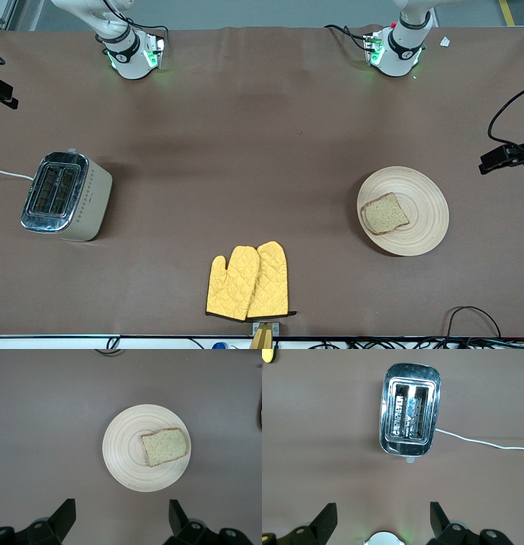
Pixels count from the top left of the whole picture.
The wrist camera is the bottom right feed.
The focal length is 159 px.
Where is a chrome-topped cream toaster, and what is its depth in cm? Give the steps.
Location: (410, 409)
Edges: (404, 456), (414, 363)
Span in the image = √((414 - 404)² + (456 - 363)²) = 94 px
Physical span ≈ 24.6 cm
Depth = focal length · physical span / span in the image = 159 · 24.6 / 94 = 41.6 cm
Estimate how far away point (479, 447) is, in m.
0.633
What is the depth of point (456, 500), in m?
0.682
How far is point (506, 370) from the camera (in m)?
0.574
